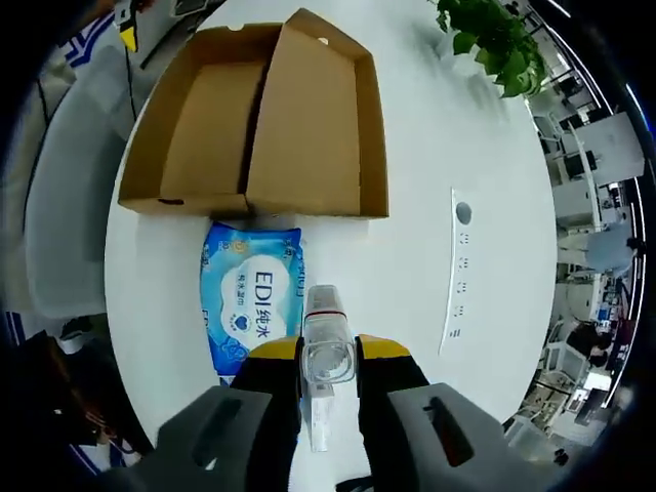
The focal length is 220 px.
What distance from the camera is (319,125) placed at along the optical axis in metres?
0.23

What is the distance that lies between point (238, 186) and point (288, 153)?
3.55 inches

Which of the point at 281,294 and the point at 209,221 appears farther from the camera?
the point at 209,221

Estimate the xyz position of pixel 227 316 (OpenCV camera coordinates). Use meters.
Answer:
(-0.109, 0.079, 0.203)

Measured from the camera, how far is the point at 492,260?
1.098 feet

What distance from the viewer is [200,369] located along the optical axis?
22.5 centimetres

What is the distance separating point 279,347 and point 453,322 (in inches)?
13.01

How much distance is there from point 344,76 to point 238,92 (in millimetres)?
167

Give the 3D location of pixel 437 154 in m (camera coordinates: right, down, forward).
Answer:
(0.187, -0.152, 0.320)

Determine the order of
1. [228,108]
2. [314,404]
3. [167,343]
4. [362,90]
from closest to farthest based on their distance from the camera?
[314,404]
[167,343]
[228,108]
[362,90]

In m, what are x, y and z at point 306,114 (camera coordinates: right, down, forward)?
(-0.026, -0.147, 0.217)

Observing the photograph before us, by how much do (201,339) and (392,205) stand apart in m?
0.32

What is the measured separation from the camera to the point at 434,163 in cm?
31.6

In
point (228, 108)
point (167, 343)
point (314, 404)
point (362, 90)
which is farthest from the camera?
point (362, 90)

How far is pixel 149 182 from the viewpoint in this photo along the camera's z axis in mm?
202

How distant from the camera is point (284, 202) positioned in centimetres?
20.0

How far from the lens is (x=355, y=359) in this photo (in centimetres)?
9.7

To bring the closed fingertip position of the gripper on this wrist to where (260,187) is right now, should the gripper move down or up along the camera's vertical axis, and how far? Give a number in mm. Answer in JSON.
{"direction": "up", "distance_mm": 105}

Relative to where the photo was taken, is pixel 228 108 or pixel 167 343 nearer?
pixel 167 343

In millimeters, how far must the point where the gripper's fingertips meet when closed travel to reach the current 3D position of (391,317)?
181

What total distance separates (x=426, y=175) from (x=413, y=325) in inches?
9.25

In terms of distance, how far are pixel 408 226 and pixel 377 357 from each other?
245mm

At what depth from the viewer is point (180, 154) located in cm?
23.3

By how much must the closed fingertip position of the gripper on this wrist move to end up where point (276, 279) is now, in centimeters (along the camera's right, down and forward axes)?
(-6.7, -1.6, 9.2)

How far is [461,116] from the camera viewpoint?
1.141 ft

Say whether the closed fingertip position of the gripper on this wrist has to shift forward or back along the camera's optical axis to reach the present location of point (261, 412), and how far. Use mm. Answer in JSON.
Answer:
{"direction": "back", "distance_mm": 81}

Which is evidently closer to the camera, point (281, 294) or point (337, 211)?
point (281, 294)
